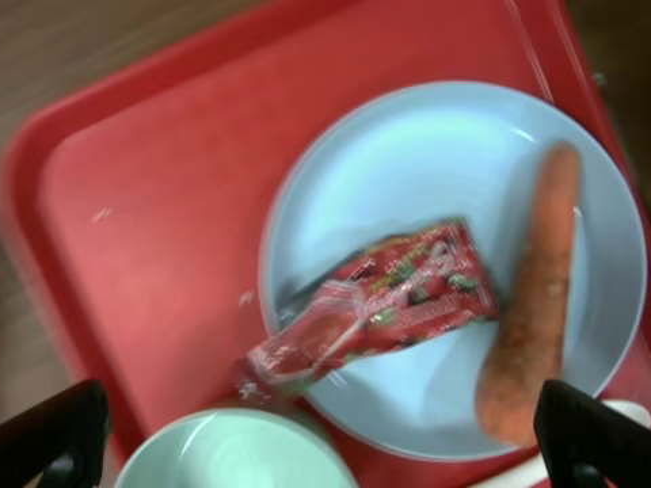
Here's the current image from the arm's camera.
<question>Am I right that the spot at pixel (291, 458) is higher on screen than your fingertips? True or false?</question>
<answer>False.</answer>
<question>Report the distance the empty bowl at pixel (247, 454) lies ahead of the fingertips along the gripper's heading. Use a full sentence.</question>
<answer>The along-axis distance from the fingertips to the empty bowl at pixel (247, 454) works out to 9.6 cm.</answer>
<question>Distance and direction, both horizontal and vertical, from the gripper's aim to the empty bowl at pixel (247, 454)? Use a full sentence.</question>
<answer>Centering the claw on the empty bowl at pixel (247, 454) means moving it 4.3 cm left and 13.9 cm down.</answer>
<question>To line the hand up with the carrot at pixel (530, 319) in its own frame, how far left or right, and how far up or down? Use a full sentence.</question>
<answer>Aligning the claw with the carrot at pixel (530, 319) in the gripper's own frame takes 9.5 cm right and 4.8 cm down.</answer>
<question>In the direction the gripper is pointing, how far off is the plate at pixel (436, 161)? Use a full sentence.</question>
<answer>Measured along the approach axis, the fingertips are short of the plate at pixel (436, 161) by 15.4 cm.</answer>
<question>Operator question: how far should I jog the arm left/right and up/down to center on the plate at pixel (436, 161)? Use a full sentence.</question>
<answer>To face the plate at pixel (436, 161) head-on, the hand should translate 5.7 cm right and 1.1 cm up.</answer>
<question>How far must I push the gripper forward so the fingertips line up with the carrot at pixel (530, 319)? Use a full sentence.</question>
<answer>Along where the gripper points, the separation between its tips and the carrot at pixel (530, 319) is 9.7 cm.</answer>
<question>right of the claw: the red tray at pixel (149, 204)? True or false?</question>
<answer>false</answer>
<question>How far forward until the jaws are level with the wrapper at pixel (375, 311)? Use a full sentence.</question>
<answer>Looking down the gripper's axis, the fingertips are behind the wrapper at pixel (375, 311) by 11.2 cm.</answer>
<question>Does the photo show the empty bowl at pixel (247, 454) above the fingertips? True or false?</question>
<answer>False.</answer>
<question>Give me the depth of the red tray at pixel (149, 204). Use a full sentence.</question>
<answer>Looking through the camera, the red tray at pixel (149, 204) is about 23.8 cm away.</answer>
